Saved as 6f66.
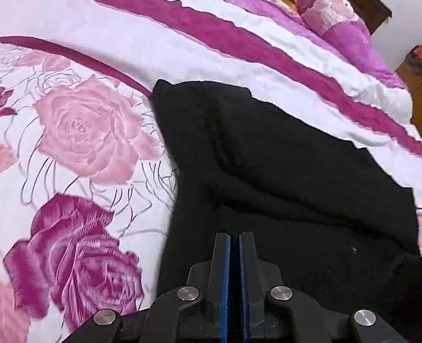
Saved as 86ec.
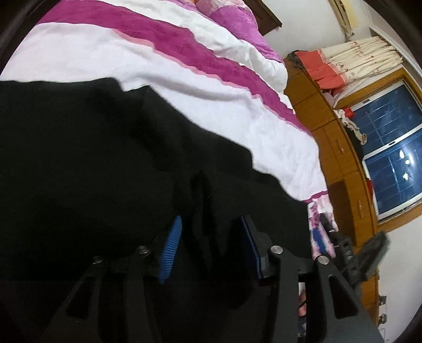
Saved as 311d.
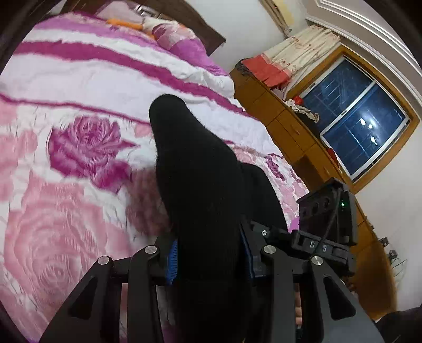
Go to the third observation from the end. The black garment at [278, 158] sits 274 millimeters from the camera.
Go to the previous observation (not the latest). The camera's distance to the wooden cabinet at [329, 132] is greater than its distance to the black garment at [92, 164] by 1070 millimeters.
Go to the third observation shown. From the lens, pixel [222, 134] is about 407 millimeters away.
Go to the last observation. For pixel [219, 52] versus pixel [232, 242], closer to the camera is pixel [232, 242].
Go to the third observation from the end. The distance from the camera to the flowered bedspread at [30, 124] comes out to 180 millimeters.
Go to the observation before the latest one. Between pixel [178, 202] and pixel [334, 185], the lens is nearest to pixel [178, 202].
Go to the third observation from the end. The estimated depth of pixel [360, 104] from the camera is 637 millimeters.
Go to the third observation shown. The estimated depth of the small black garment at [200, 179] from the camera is 106 millimeters.
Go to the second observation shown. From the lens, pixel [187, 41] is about 213 millimeters away.
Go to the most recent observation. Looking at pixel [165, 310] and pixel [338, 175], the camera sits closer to pixel [165, 310].
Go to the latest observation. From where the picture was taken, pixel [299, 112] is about 1648 millimeters away.
